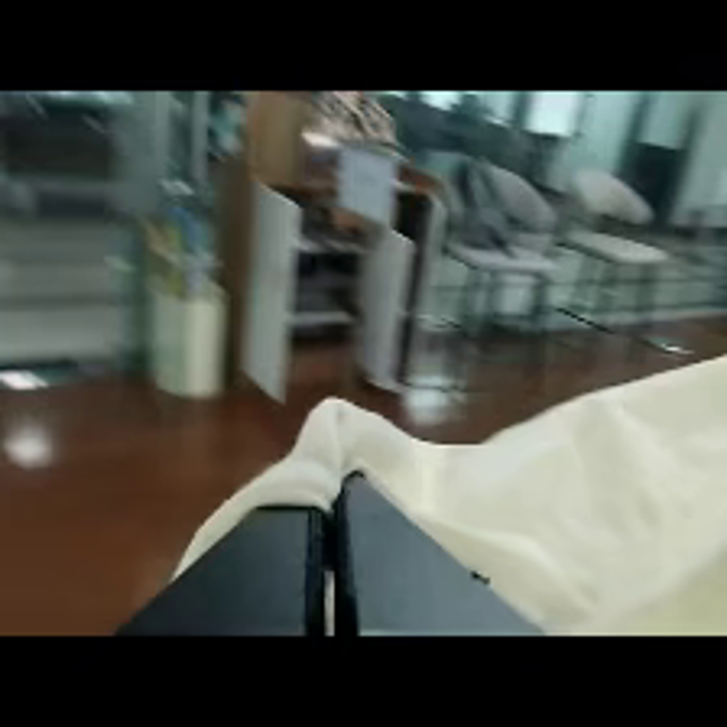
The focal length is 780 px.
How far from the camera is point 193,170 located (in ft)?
7.530

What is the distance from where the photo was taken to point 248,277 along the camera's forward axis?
229.1cm

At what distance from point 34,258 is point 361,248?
3.431 feet

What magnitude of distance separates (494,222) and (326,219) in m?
1.018

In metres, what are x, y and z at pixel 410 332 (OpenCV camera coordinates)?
(0.239, -0.145, 2.602)

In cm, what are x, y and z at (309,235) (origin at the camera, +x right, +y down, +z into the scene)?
(-8.9, -43.4, 240.0)

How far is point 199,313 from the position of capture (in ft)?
7.371

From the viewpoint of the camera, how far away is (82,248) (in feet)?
8.381

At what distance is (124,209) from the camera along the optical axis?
7.760 feet

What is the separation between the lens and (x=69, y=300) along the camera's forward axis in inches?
101.40

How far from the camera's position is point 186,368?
2.290 metres

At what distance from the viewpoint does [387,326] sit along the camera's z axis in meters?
2.526

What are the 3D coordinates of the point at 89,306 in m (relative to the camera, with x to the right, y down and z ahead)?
(-0.834, -0.233, 2.608)

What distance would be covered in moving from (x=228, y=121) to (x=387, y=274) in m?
0.667

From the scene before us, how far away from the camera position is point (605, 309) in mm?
3586
